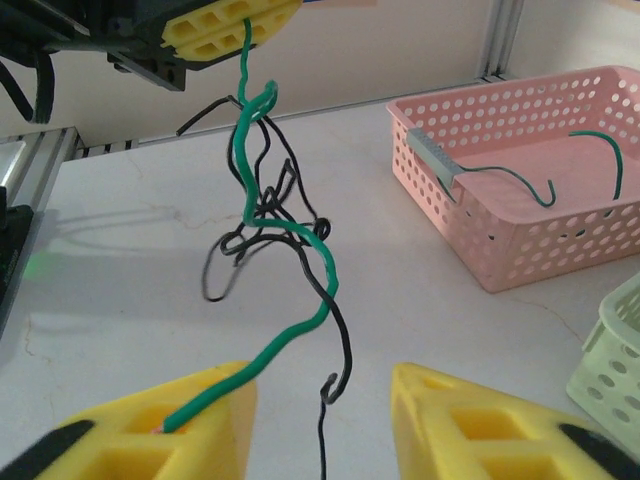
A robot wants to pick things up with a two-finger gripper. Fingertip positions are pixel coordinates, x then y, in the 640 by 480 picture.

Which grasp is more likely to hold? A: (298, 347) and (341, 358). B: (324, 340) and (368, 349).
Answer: B

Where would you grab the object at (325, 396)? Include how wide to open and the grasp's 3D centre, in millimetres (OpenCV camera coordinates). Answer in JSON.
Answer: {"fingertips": [[309, 363], [376, 389]], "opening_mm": 48, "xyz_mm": [16, 91, 262]}

